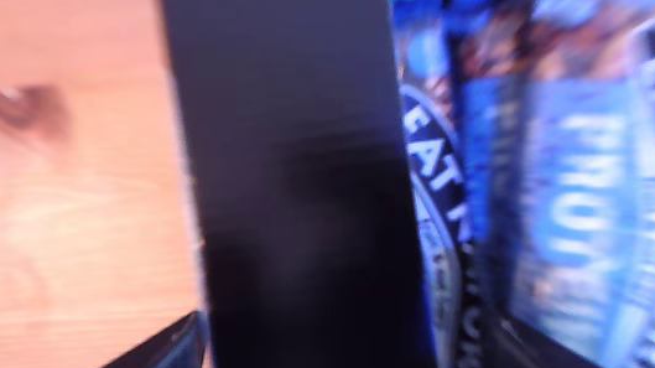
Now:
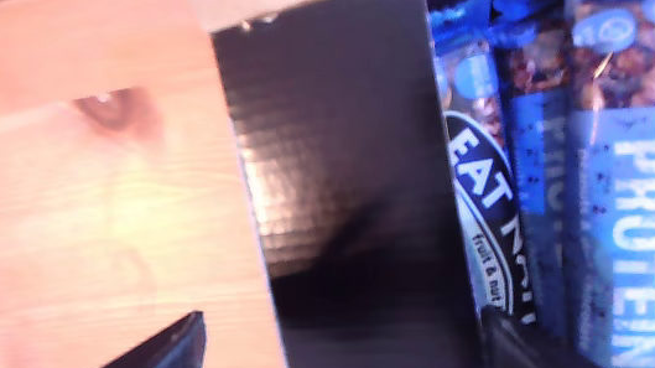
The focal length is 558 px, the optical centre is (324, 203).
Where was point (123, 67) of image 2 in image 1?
[35, 62]
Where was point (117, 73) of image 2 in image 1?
[27, 68]
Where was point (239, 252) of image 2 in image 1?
[147, 265]
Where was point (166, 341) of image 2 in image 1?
on the gripper
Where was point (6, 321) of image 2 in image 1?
out of view
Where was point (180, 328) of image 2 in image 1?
on the gripper
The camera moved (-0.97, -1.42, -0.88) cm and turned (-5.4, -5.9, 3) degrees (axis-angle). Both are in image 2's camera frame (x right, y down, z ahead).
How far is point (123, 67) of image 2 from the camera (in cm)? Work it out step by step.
Same point in image 1: (35, 62)
Lens distortion: small
With the camera's turn undone = (35, 62) rotated by (5.4, 5.9, -3) degrees = (90, 26)
Shift in y = 26 - 67 = -41 px
Pixels from centre = 26 - 203 = -177 px
Depth = (focal length * move down - pixels from centre * move ahead) / shift = (558 * (-1.42) - (-177) * (-0.88)) / (-41) = (-792.36 - 155.76) / (-41) = -948.12 / (-41) = 23.1 cm
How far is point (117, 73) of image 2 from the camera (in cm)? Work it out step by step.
Same point in image 1: (27, 68)
Lens distortion: small
With the camera's turn undone = (27, 68) rotated by (5.4, 5.9, -3) degrees = (83, 33)
Shift in y = 33 - 73 = -40 px
Pixels from centre = 33 - 203 = -170 px
Depth = (focal length * move down - pixels from centre * move ahead) / shift = (558 * (-1.42) - (-170) * (-0.88)) / (-40) = (-792.36 - 149.6) / (-40) = -941.96 / (-40) = 23.5 cm
